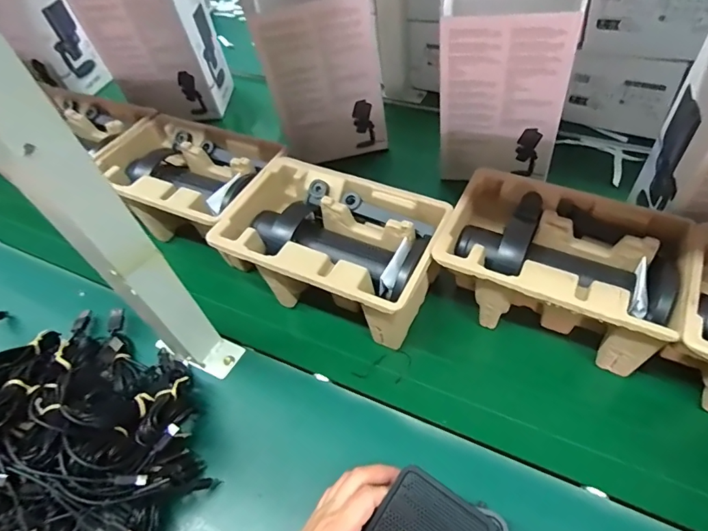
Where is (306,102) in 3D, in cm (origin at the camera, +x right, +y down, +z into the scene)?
(-6.3, -22.4, 61.9)

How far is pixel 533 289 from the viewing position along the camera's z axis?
1.264 ft

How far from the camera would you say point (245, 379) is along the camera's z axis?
487mm

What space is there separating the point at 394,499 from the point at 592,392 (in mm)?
246

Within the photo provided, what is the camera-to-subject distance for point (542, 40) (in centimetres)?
46.5

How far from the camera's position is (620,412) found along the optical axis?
43.8 cm

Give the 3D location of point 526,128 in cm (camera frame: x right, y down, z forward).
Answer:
(22.1, -17.5, 55.1)

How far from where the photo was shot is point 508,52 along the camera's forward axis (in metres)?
0.476

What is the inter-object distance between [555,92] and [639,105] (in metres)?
0.192

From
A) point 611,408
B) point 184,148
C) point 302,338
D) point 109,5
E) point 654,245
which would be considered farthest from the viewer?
point 109,5

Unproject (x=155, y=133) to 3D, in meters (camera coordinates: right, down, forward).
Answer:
(-0.267, -0.180, 0.630)

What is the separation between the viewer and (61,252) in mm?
1034

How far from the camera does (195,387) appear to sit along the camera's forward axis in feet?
1.582

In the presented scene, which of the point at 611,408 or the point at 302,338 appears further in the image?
the point at 302,338

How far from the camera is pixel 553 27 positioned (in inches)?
17.94

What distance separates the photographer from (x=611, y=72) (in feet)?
1.940

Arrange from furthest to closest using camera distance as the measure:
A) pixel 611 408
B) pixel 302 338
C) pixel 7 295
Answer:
pixel 7 295 → pixel 302 338 → pixel 611 408

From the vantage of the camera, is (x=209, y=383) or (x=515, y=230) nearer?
(x=515, y=230)

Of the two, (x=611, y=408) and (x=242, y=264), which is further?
(x=242, y=264)

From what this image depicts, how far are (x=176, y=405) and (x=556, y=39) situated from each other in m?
0.539

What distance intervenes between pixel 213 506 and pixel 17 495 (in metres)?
0.150

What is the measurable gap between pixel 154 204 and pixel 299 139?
0.240 metres

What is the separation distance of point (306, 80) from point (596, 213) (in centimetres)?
39.6
